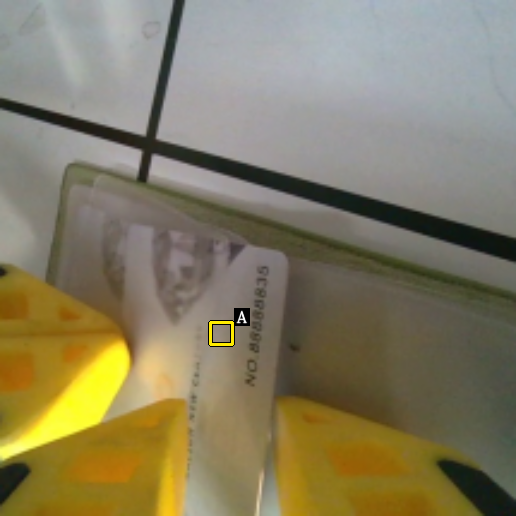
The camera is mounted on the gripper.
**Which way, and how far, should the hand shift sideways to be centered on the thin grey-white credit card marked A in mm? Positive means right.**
-2

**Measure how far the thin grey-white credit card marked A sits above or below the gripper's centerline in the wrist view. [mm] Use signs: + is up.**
18

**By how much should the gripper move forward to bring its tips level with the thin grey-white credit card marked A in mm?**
7

